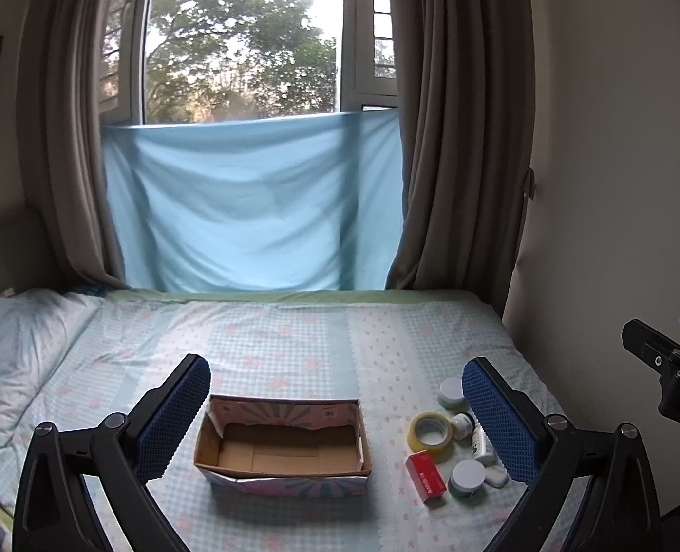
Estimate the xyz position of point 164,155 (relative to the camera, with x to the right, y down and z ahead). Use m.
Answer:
(-0.713, -0.489, 0.998)

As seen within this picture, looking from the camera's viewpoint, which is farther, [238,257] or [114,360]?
[238,257]

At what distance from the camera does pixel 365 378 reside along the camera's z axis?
2.413ft

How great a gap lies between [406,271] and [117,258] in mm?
1278

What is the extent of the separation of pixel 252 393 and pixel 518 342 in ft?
3.213

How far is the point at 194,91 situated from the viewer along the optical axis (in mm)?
924

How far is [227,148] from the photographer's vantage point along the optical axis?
3.341ft

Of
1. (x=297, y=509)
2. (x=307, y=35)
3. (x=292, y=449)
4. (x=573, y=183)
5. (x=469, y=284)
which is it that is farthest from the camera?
(x=469, y=284)

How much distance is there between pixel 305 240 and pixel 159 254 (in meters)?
0.703

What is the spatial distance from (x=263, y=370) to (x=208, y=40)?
122.3 cm

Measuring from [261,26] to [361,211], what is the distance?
873 mm

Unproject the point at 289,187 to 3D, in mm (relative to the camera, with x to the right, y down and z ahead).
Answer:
(-193, -341, 1105)

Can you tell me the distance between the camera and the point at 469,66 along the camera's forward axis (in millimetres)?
714

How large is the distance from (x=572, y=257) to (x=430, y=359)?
0.556m

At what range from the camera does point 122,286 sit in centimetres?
108.0

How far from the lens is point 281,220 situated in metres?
1.166

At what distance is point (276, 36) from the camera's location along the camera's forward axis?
0.853m

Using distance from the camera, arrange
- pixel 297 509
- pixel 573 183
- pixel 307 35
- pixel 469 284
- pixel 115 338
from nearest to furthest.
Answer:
1. pixel 297 509
2. pixel 573 183
3. pixel 115 338
4. pixel 307 35
5. pixel 469 284

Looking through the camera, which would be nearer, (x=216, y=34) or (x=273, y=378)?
(x=273, y=378)

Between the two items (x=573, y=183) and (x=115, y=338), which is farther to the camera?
(x=115, y=338)

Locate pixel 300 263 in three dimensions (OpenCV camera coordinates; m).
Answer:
(-0.169, -0.055, 1.269)

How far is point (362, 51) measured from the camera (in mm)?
879

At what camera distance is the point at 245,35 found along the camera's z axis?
2.741 ft
